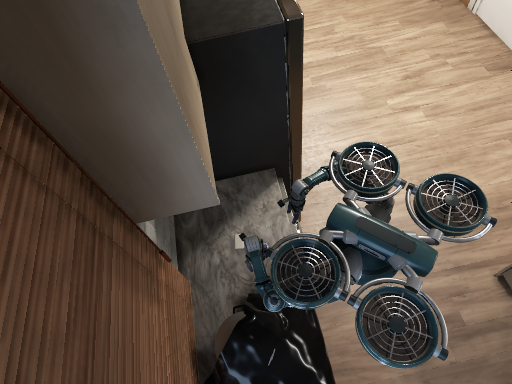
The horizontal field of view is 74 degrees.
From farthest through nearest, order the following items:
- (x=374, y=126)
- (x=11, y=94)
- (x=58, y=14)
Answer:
(x=374, y=126) → (x=11, y=94) → (x=58, y=14)

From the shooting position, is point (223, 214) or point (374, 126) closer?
point (223, 214)

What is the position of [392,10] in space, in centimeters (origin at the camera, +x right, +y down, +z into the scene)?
(164.8, -219.1, 407.2)

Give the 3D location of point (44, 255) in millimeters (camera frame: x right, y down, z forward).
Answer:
(-387, 116, 617)

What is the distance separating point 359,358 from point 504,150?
217.4 cm

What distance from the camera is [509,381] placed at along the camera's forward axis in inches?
81.50

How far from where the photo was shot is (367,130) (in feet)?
10.43

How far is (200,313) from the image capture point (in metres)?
1.60

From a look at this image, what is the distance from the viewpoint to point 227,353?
129.1 centimetres

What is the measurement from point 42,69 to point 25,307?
0.41 m

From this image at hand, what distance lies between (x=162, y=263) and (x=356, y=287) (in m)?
1.65

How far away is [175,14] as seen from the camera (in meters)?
1.08

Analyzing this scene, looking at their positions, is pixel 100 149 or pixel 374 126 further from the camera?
pixel 374 126

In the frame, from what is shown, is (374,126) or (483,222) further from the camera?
(374,126)

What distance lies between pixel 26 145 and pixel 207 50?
822 mm

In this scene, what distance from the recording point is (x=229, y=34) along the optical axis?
124.2cm

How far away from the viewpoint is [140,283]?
3.370ft

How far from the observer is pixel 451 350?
2187 millimetres

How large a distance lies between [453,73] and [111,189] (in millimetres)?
3674

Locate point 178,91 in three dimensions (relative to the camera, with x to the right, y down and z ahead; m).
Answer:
(-0.177, -0.229, 0.770)

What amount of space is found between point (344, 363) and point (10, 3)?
2.41 m

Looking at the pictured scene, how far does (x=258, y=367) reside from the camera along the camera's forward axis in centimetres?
129.3

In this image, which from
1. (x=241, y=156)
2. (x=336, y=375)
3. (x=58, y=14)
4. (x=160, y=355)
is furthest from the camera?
(x=336, y=375)
